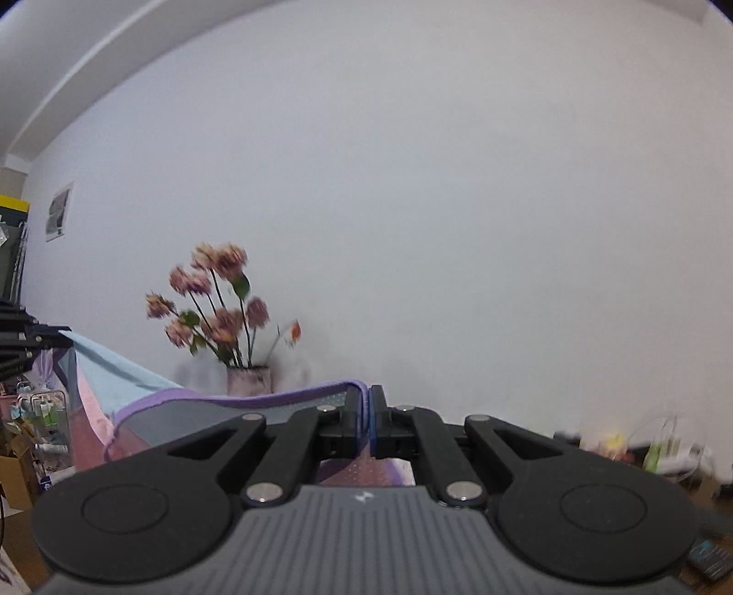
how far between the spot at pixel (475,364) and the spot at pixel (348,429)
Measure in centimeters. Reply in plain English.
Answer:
78.0 centimeters or so.
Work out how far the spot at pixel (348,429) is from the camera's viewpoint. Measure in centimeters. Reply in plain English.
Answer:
The spot at pixel (348,429) sits about 9.4 centimeters away.
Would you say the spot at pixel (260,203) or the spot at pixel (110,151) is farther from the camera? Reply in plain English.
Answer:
That's the spot at pixel (110,151).
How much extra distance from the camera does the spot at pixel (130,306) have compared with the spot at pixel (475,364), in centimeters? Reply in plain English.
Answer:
Looks like 31.2 centimeters.
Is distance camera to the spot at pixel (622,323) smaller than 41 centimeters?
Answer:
No.
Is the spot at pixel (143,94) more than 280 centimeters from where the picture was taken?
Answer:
No.
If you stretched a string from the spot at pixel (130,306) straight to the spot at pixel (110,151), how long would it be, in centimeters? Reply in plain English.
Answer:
The distance is about 85.8 centimeters.
